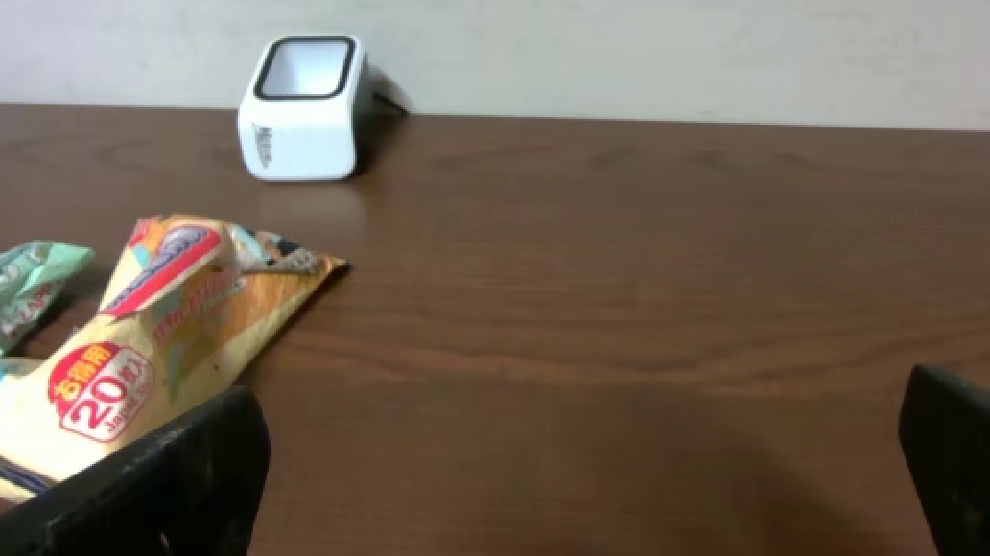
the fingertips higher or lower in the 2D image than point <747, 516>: higher
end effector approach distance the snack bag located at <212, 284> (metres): 0.191
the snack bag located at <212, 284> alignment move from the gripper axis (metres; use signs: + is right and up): -0.179, -0.091
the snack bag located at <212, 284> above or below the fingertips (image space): above
